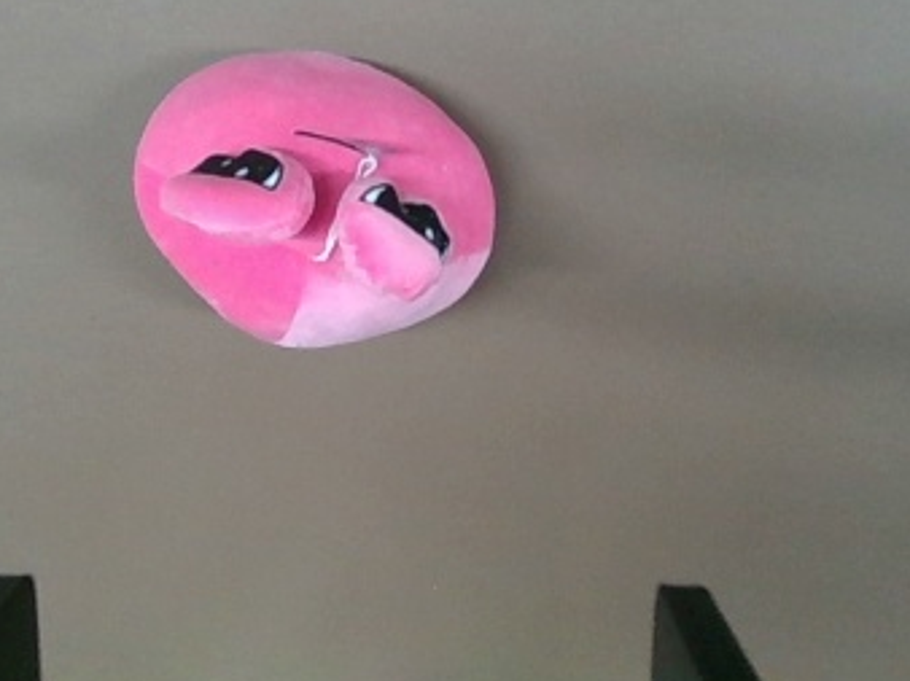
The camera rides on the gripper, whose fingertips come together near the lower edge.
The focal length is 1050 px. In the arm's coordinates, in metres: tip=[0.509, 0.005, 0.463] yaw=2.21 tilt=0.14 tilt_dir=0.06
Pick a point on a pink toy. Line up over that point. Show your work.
Pink toy: at (316, 197)
Going straight down, the gripper lands at: (440, 263)
Error right in the image ≈ -0.055 m
Error up in the image ≈ 0.025 m
Image right, in the arm's axes = (cos(yaw), sin(yaw)) = (cos(2.21), sin(2.21)) = (-0.597, 0.803)
Image up, in the arm's axes = (-sin(yaw), cos(yaw)) = (-0.803, -0.597)
Move = error right * image right + error up * image up = -0.055 * (-0.597, 0.803) + 0.025 * (-0.803, -0.597) = (0.013, -0.059) m
New position = tip + move = (0.509, 0.005) + (0.013, -0.059) = (0.522, -0.054) m
Length of the move = sqrt(0.013^2 + (-0.059)^2) = 0.060 m
Already lined up (within 0.02 m)? 0.060 >= 0.02, so no
